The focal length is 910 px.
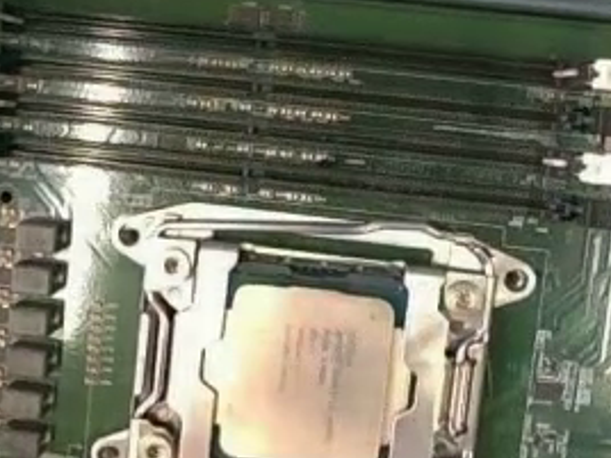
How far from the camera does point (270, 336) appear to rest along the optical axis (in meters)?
0.22

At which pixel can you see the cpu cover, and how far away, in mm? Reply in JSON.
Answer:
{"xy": [461, 372], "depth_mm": 217}

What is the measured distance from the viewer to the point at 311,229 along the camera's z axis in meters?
0.22

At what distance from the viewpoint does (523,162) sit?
214 millimetres

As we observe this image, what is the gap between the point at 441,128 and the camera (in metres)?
0.21

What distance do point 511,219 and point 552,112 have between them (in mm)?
27

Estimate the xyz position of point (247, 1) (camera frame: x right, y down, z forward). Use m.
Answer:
(-0.014, -0.054, 0.213)

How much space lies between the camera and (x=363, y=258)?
0.714 ft

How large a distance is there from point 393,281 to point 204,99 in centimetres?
6.3

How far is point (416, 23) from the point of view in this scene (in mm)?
212

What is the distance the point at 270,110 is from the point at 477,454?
98 mm

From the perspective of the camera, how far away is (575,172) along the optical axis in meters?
0.21

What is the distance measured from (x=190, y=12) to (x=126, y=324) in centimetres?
7.8

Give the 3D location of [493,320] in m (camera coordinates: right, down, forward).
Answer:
(0.045, 0.022, 0.222)

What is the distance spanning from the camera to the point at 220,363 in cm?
21.7
